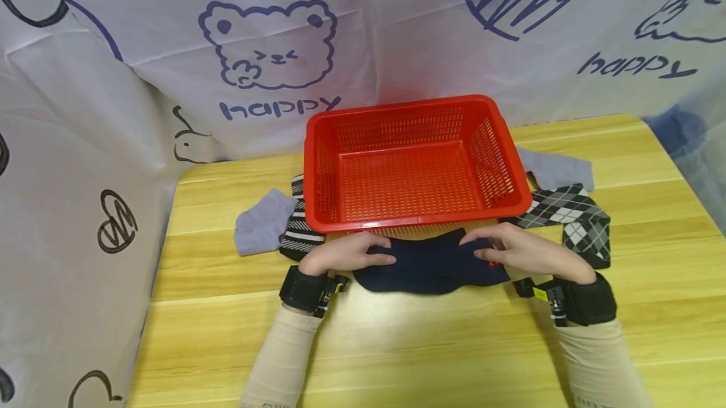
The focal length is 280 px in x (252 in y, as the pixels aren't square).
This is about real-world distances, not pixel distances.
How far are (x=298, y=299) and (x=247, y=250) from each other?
208 millimetres

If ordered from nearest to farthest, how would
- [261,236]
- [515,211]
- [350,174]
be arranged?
1. [515,211]
2. [261,236]
3. [350,174]

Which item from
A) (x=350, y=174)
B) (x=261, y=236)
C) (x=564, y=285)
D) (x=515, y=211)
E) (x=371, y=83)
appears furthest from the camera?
(x=350, y=174)

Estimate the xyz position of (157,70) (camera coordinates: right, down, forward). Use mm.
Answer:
(-293, -209, 401)

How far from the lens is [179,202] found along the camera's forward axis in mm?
600

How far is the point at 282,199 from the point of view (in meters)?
0.583

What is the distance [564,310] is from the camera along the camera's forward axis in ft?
1.185

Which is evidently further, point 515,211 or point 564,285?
point 515,211

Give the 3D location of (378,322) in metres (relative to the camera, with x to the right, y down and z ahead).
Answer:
(0.022, 0.216, 0.468)

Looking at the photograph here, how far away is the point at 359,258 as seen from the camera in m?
0.416

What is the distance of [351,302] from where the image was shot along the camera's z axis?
0.486m

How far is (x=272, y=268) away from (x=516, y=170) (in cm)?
45.7

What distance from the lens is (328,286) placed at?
1.375 ft

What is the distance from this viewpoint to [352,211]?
1.855 ft

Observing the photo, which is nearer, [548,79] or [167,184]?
[548,79]

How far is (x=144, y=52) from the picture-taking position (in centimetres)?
37.4

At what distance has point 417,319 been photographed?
0.466 m

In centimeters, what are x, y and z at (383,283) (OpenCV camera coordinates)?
(3.1, 14.9, 48.5)

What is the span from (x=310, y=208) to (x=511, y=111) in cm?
45.3

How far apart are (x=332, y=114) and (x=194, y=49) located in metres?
0.234

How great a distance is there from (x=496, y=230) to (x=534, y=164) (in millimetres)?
270

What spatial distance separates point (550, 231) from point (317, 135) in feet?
1.525

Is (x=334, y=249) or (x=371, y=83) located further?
(x=371, y=83)
